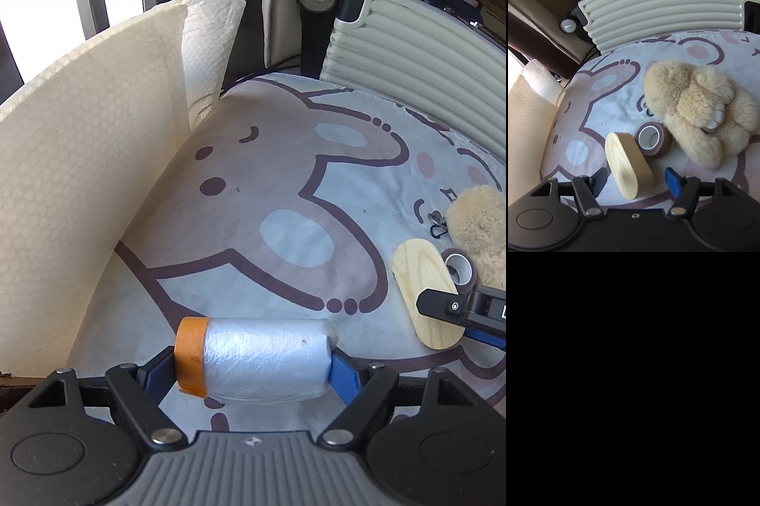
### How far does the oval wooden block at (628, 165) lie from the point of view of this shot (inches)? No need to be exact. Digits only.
6

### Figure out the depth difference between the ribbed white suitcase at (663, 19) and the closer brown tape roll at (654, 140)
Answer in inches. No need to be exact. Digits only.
4

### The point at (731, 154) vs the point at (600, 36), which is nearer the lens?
point at (731, 154)

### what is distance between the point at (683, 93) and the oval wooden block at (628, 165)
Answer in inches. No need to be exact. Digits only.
4

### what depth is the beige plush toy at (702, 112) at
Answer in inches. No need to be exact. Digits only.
5

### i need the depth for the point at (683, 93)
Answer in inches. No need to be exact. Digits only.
5

